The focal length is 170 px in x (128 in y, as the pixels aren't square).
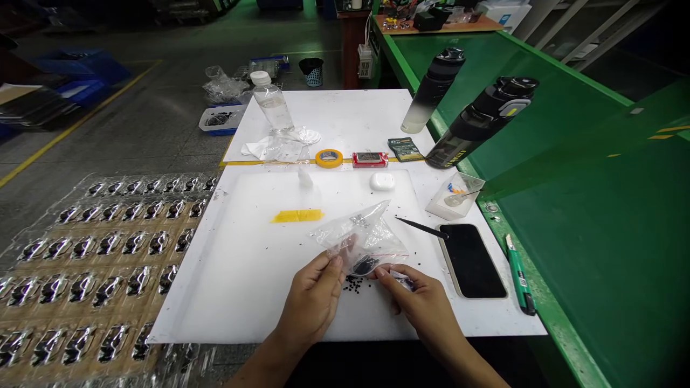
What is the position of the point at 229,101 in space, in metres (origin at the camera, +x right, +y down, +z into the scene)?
(-1.156, -1.270, 1.760)

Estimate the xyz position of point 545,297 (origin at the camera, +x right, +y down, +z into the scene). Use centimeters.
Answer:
(34.3, 22.9, 27.7)

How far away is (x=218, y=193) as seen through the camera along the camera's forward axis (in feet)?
1.35

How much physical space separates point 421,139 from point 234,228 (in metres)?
0.56

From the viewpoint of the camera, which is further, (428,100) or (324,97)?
(324,97)

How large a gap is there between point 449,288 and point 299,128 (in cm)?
62.8

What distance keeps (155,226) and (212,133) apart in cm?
171.2

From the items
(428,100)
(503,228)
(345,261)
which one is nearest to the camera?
(345,261)

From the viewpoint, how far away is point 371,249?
0.998 ft

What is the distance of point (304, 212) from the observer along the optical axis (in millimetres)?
351

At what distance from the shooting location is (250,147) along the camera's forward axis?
0.47m

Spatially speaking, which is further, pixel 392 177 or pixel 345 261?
pixel 392 177

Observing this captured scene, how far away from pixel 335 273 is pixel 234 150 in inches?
20.01

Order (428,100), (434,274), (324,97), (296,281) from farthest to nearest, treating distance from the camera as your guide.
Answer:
(324,97)
(428,100)
(434,274)
(296,281)

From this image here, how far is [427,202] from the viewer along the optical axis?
380 mm

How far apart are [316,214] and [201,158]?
1838 millimetres

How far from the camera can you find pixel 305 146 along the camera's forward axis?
480mm

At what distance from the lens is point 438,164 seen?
1.392 feet

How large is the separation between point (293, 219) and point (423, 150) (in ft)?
1.37

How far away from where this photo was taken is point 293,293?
19.0cm

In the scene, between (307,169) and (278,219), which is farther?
(307,169)

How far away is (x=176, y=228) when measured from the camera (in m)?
0.42

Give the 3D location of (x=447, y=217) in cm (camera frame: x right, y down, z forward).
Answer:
(23.0, 6.8, 35.5)
